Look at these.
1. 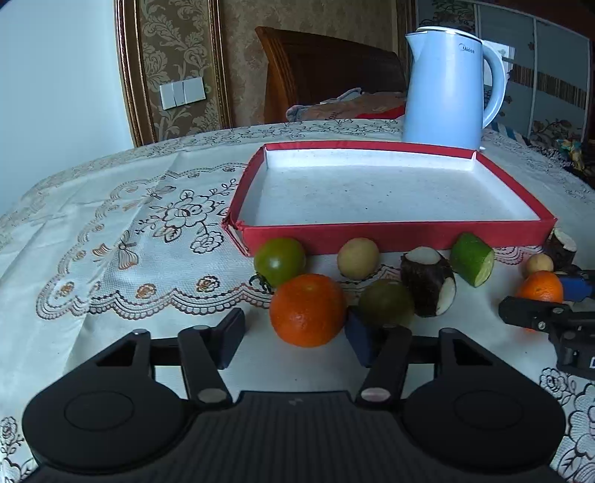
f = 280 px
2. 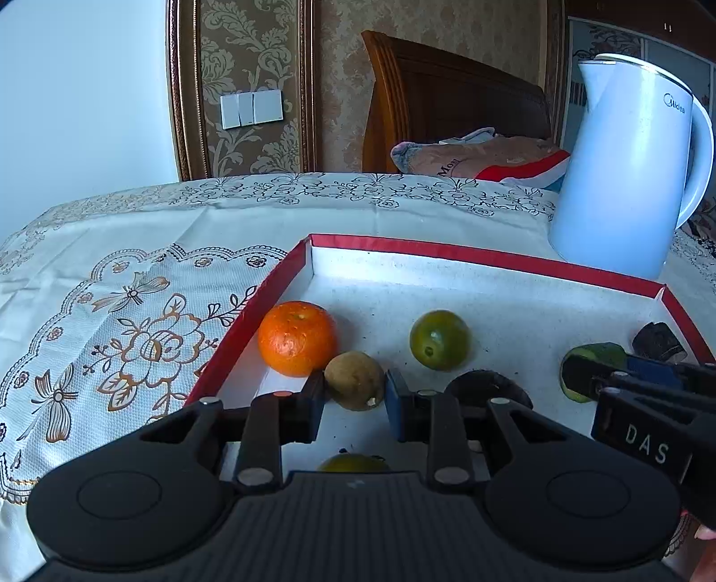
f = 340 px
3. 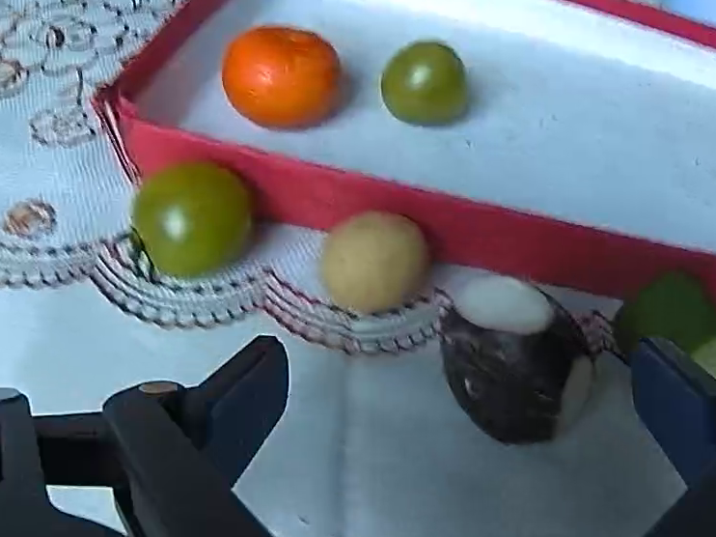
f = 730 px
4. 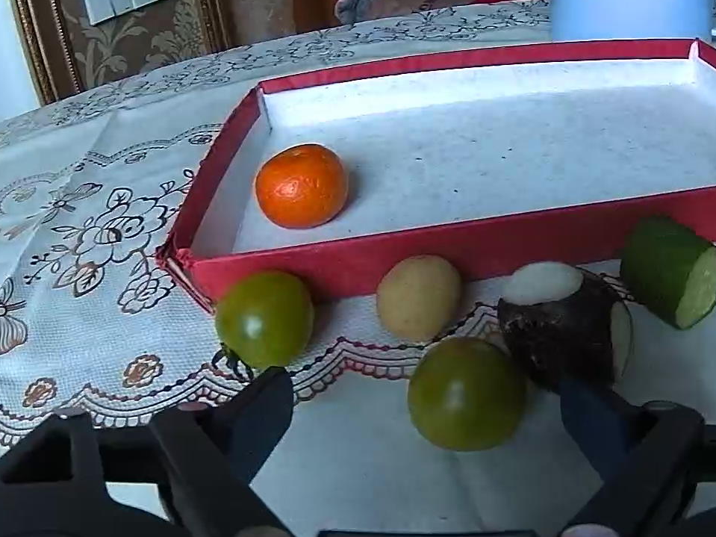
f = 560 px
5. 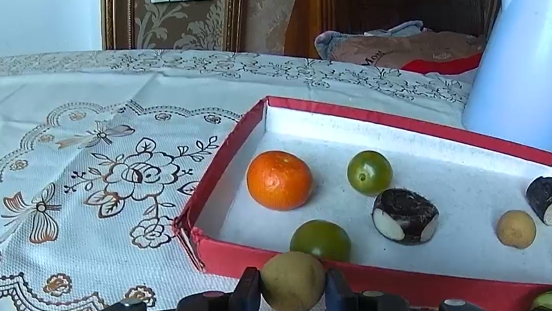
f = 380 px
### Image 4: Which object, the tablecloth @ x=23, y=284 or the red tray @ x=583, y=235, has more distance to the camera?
tablecloth

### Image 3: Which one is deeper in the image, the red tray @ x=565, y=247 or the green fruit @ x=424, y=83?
green fruit

